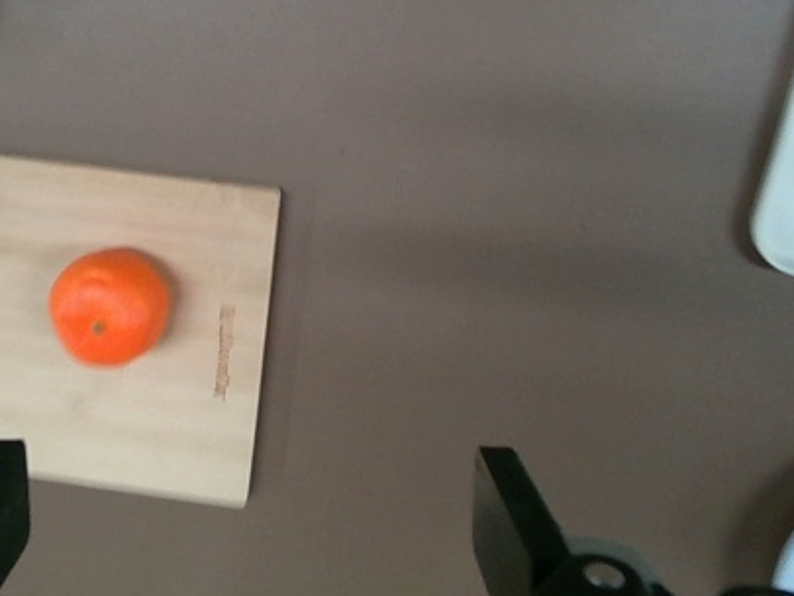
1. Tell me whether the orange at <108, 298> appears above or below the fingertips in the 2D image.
The orange at <108, 298> appears above the fingertips in the 2D image.
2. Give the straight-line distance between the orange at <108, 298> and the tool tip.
From the fingertips, the distance to the orange at <108, 298> comes to 32.1 centimeters.
